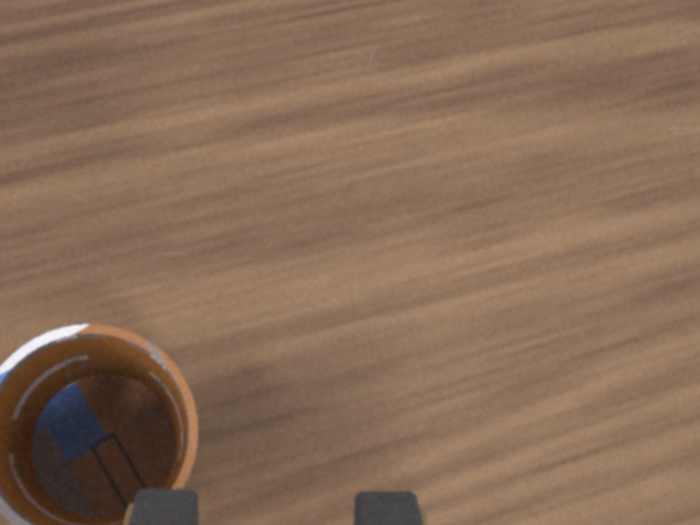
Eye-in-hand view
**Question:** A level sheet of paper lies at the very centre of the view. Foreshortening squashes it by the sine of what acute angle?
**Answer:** 70°.

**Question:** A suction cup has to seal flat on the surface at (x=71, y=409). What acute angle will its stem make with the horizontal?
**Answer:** 90°.

